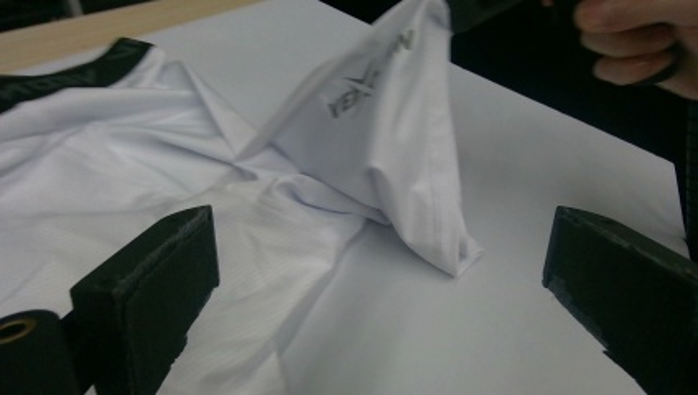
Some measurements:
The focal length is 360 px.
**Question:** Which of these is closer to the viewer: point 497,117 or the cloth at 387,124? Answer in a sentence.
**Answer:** From the camera's viewpoint, the closer of point 497,117 and the cloth at 387,124 is the cloth at 387,124.

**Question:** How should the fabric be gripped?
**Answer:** Pinch a loose fold or edge gently and lift slowly so the fabric doesn't snag or stretch.

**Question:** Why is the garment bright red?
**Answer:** It isn't red; the garment is white.

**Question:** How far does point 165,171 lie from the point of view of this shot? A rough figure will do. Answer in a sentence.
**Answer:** From where the picture was taken, point 165,171 is about 23 centimetres away.

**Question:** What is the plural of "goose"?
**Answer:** Geese

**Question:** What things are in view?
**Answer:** A white garment with a dark band on a pale table, two dark gripper jaws, and part of a hand at the upper right.

